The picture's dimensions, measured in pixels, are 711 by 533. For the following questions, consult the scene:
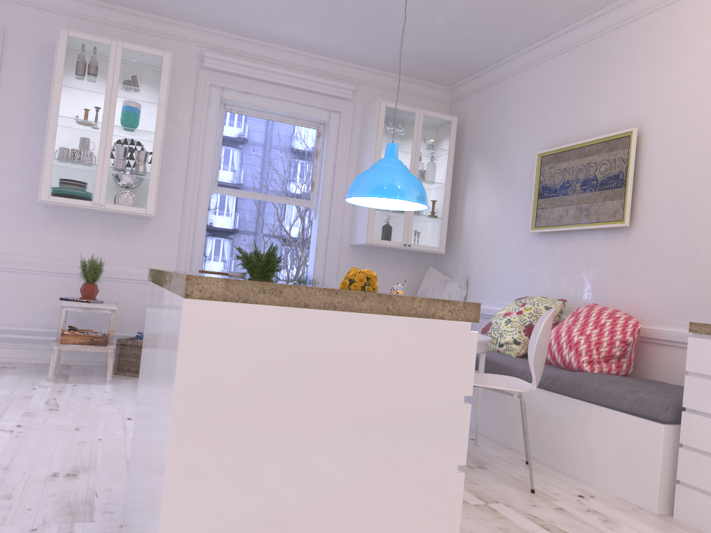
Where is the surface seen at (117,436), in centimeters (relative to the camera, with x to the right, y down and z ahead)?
(-117, 84, 302)

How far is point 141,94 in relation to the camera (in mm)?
4776

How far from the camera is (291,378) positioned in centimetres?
123

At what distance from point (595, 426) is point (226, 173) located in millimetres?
3819

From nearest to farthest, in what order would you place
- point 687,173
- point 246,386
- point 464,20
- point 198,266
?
point 246,386, point 687,173, point 464,20, point 198,266

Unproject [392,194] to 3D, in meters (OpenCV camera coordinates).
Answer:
(0.23, -0.44, 3.81)

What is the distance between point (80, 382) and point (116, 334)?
2.65ft

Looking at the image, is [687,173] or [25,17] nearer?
[687,173]

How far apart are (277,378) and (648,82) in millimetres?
3630

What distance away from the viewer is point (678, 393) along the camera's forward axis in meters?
3.06

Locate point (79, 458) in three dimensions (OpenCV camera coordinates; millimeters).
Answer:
(-1182, 822, 2637)

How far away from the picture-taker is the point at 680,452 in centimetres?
264

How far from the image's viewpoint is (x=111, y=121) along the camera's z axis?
4.70 meters

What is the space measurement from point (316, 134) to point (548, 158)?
2.26 metres

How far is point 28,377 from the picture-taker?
423cm

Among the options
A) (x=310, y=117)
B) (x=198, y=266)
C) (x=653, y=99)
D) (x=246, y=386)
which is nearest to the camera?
(x=246, y=386)

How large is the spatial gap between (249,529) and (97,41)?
446cm

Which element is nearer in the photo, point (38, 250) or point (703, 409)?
point (703, 409)

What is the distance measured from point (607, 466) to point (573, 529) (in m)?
0.67

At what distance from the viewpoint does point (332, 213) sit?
5795 mm

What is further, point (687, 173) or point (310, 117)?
point (310, 117)

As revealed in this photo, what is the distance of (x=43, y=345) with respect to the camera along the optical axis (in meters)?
4.89

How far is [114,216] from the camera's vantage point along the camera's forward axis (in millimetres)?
5083
